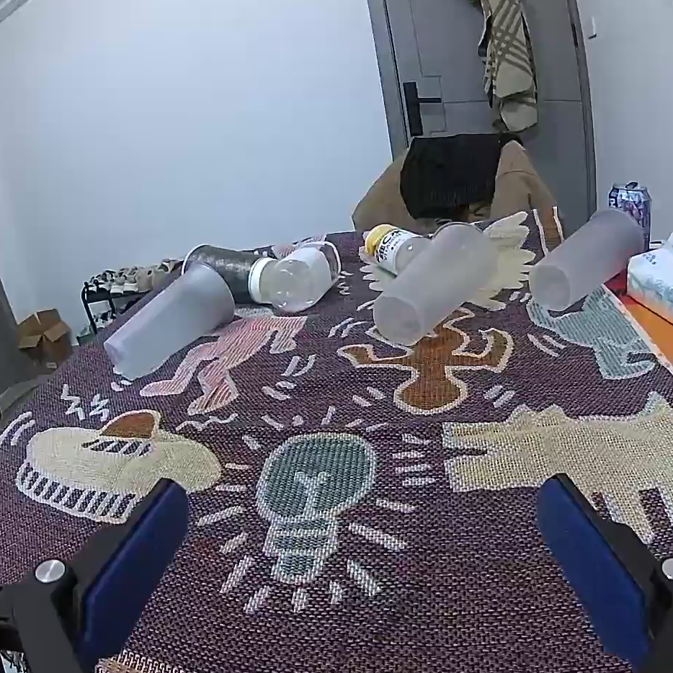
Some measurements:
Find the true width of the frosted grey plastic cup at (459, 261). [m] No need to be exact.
0.06 metres

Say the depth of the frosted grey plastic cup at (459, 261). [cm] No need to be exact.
45 centimetres

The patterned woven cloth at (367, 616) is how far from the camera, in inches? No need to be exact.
7 inches

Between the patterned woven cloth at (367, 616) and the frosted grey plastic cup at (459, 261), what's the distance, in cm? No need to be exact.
36 centimetres

